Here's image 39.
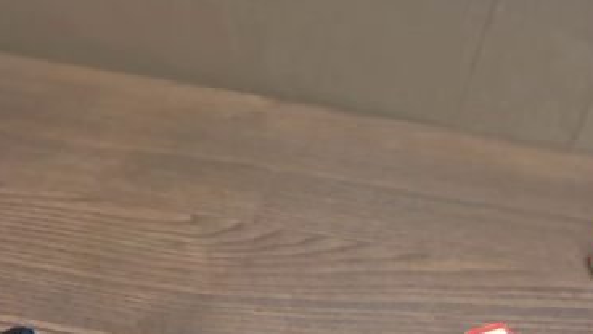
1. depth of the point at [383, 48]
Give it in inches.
23.2
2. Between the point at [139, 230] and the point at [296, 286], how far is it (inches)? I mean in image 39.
4.8
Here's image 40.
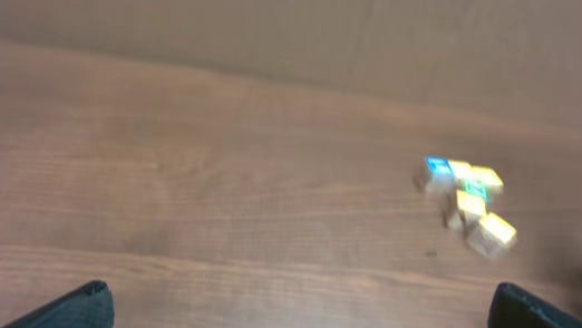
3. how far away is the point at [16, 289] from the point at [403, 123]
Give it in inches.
20.0
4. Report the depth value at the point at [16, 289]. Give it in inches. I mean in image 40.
10.1
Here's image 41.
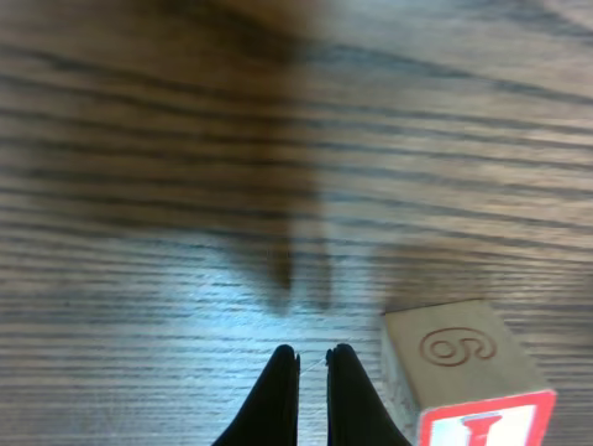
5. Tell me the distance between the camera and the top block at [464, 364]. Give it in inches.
3.5
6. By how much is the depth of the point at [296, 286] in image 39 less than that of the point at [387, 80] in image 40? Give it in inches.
10.8
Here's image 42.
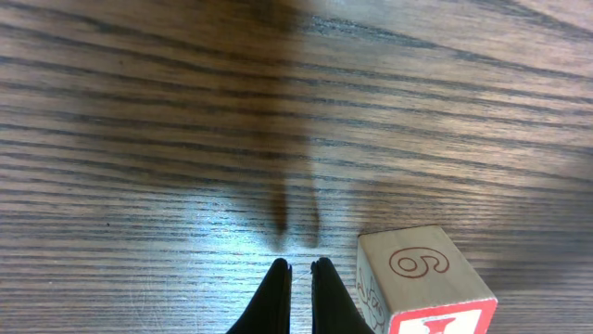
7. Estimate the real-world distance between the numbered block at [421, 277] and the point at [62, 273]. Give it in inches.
4.5
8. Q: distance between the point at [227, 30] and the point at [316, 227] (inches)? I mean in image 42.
2.5
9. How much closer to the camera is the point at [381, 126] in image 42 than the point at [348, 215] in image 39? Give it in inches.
13.6
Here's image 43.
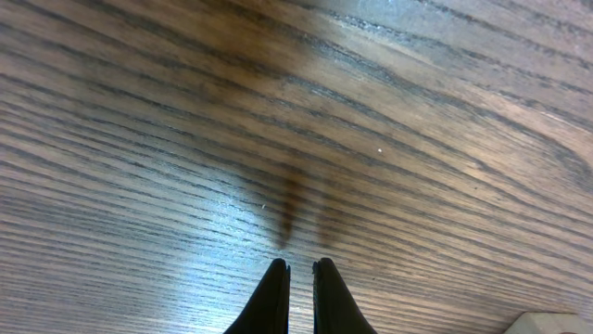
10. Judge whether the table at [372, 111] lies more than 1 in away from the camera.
Yes.
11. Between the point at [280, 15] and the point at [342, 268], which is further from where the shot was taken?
point at [342, 268]
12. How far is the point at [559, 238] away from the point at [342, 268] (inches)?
3.2
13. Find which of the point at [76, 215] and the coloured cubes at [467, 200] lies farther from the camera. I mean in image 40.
coloured cubes at [467, 200]
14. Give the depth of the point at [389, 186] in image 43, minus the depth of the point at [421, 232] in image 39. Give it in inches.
-13.1
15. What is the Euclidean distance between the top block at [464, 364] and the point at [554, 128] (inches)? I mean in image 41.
2.2
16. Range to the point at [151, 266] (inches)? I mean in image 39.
13.6
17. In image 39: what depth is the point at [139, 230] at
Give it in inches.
14.8
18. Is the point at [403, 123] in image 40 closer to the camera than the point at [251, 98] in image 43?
No.
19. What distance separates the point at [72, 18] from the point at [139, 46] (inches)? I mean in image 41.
0.5
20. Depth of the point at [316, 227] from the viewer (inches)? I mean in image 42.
3.9
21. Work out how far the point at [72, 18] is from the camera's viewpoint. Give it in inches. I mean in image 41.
2.8
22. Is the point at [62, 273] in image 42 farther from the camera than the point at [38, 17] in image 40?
No.
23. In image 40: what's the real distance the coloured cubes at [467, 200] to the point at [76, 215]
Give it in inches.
15.2
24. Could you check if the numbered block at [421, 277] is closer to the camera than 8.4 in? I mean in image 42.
Yes.
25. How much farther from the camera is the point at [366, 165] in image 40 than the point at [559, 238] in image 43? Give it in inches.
13.6
